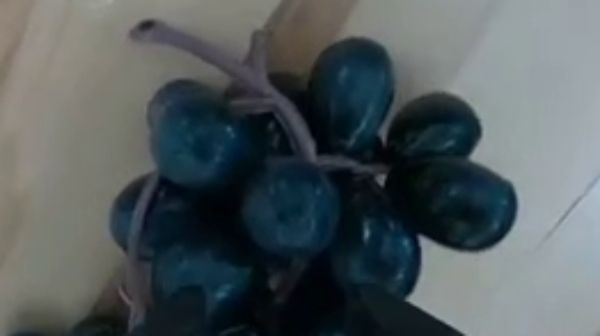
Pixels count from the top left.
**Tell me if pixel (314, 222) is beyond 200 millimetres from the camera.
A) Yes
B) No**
B

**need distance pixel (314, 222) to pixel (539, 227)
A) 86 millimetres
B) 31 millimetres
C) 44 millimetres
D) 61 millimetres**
A

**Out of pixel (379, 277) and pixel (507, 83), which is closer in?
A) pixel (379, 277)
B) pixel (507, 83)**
A

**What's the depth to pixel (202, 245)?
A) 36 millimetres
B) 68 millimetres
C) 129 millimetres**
C

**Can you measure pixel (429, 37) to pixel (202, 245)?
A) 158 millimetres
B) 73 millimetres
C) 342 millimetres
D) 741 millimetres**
B

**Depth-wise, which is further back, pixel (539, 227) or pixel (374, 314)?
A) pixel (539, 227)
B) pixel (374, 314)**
A

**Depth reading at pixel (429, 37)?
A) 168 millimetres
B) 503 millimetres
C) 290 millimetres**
A

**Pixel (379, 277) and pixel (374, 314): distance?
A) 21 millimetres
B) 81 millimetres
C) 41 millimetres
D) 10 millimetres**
C

